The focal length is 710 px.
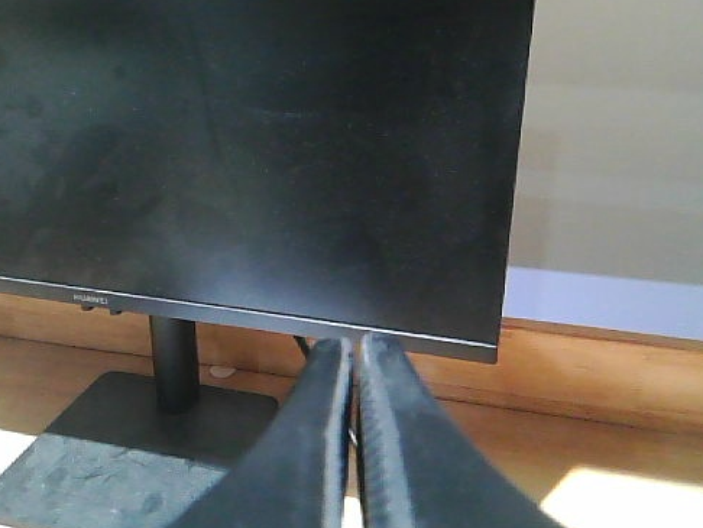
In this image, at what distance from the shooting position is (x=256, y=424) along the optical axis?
0.59 meters

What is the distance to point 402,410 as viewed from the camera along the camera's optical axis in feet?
0.31

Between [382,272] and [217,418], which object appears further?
[217,418]

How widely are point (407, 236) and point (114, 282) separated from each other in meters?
0.20

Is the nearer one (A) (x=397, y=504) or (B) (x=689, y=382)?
(A) (x=397, y=504)

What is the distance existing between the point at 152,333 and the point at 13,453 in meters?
0.14

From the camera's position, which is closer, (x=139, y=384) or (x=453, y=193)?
(x=453, y=193)

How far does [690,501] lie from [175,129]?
0.44m

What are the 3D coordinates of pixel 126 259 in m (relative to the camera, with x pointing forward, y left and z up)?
(0.473, 0.147, 0.003)

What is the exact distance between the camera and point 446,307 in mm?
446

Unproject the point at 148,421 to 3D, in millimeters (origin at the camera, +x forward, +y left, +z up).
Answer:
(598, 165, -127)

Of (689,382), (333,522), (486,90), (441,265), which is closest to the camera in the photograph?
(333,522)

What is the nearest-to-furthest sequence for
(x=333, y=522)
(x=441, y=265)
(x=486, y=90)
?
(x=333, y=522) → (x=486, y=90) → (x=441, y=265)

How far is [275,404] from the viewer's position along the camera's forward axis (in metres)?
0.62

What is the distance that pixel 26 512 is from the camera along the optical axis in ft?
1.66

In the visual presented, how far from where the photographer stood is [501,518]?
0.235 feet

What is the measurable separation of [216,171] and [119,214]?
75mm

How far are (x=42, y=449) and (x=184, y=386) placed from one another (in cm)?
11.3

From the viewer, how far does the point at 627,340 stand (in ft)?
1.94

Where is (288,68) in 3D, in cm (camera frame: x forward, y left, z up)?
(40.3, 3.6, 11.1)

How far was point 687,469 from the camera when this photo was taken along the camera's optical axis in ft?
1.84

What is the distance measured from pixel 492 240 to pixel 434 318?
0.06m

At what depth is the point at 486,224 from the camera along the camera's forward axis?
0.42 metres
